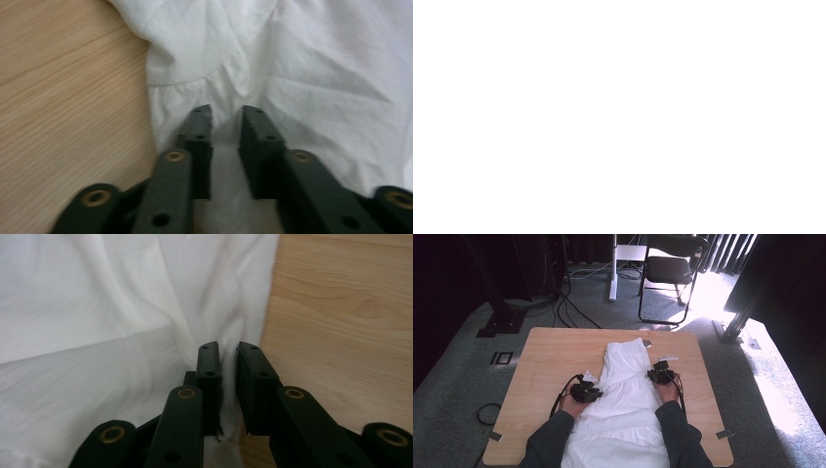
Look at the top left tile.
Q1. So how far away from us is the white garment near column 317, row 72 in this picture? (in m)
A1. Approximately 0.121 meters.

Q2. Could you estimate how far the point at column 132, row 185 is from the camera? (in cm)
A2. Approximately 10.1 centimeters.

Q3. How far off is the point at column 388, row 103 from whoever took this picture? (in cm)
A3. Approximately 11.3 centimeters.

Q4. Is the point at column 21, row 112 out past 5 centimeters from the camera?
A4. Yes.

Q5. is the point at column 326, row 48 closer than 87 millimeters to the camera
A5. No.

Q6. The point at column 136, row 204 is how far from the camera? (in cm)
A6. Approximately 6.7 centimeters.

